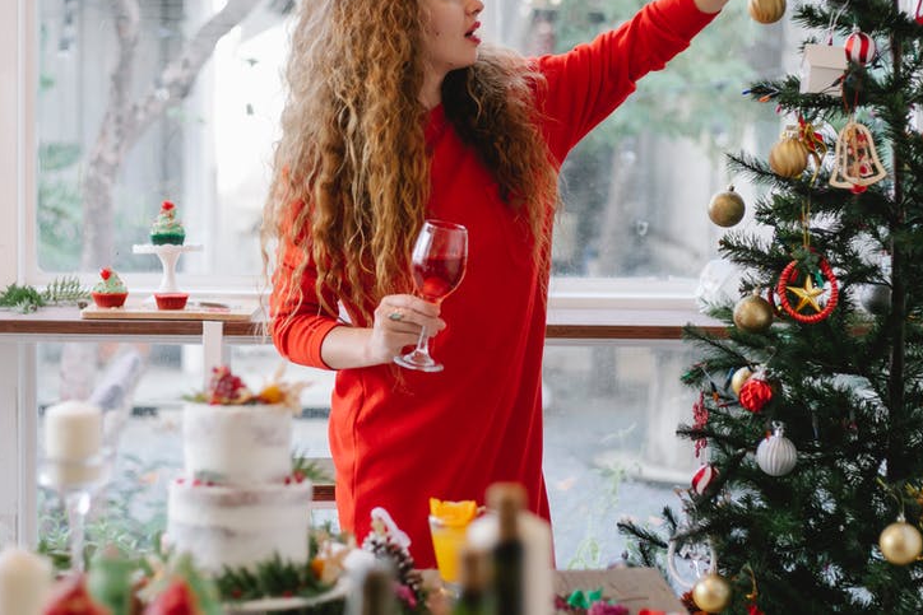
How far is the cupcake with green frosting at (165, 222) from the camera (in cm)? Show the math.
Opposite edges: (167, 200), (167, 246)
Actual size ≈ 11.3 cm
Apparent size = 246 - 200 = 46 px
Focal length ≈ 1300 px
Distance from the camera = focal length · actual size / apparent size = 1300 · 11.3 / 46 = 319.3 cm
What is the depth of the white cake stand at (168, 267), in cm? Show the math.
Opposite edges: (132, 248), (200, 248)
Actual size ≈ 16.7 cm
Apparent size = 200 - 132 = 68 px
Distance from the camera = focal length · actual size / apparent size = 1300 · 16.7 / 68 = 319.3 cm
